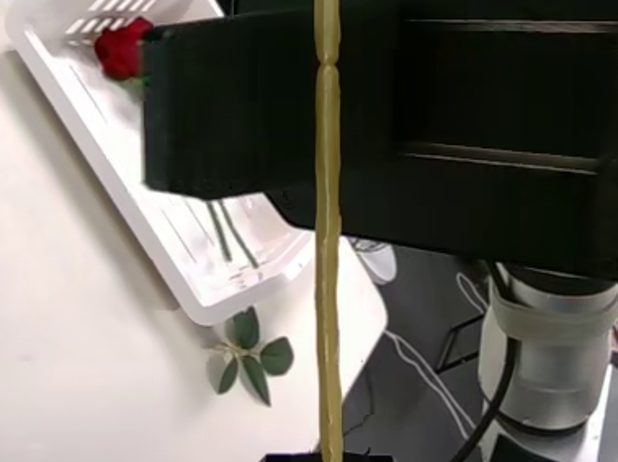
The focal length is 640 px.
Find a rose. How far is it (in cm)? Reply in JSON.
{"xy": [120, 53], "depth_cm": 71.0}
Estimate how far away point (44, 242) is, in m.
0.55
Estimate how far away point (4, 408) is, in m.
0.44
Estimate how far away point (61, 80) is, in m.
0.61
